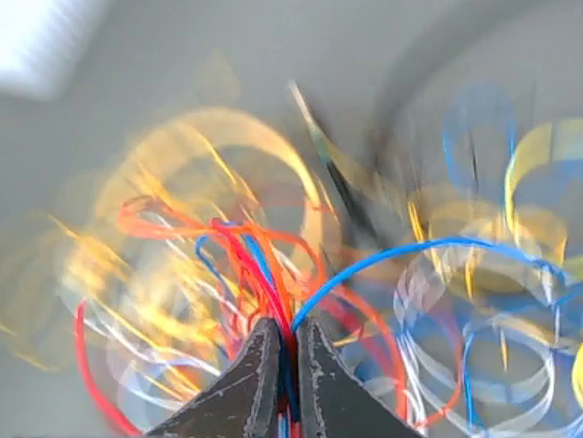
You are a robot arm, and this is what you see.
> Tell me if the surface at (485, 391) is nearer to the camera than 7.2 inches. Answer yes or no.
No
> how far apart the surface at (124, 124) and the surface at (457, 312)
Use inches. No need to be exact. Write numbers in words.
Thirteen inches
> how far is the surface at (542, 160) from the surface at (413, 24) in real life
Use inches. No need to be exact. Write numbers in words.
Six inches
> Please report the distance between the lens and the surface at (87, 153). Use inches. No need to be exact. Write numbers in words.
Twenty inches
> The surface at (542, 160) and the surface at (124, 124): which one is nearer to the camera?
The surface at (542, 160)
